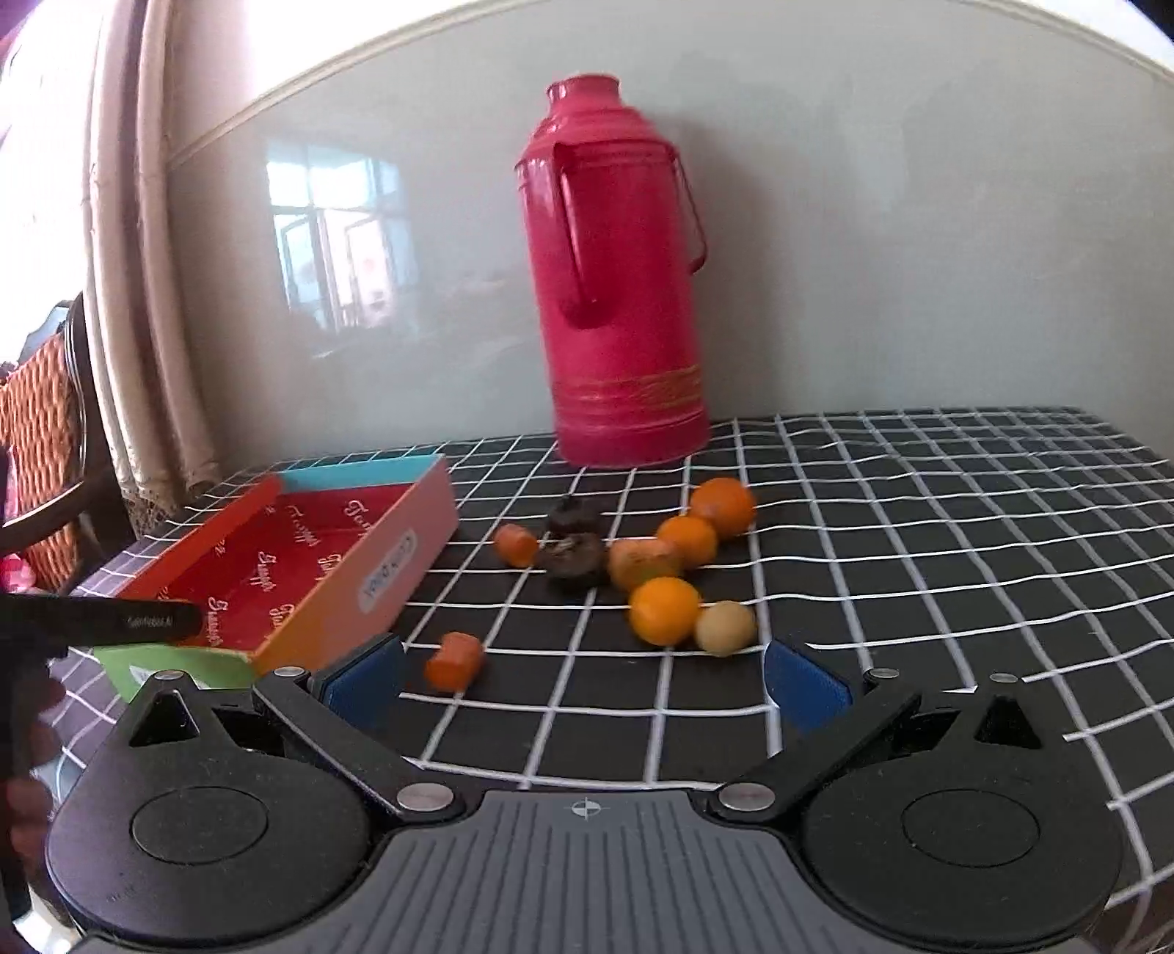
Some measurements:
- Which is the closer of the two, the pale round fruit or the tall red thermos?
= pale round fruit
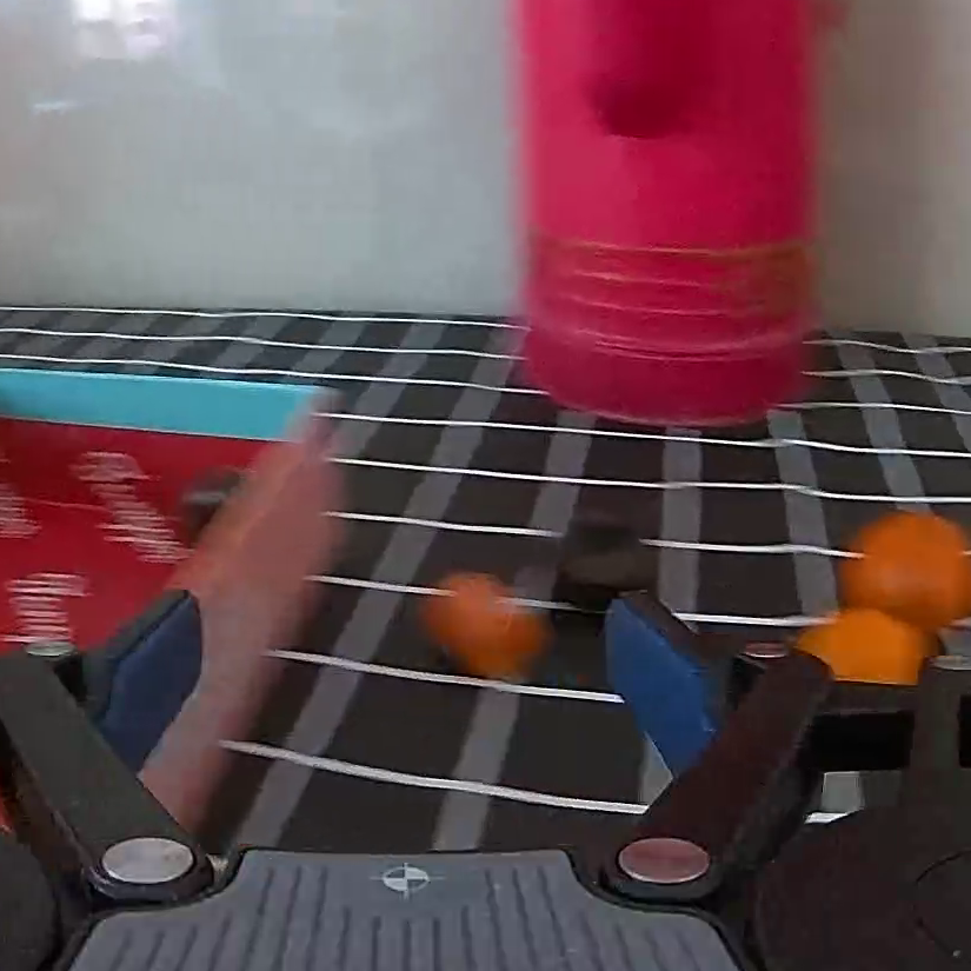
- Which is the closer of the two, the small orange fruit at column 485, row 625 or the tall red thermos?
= small orange fruit
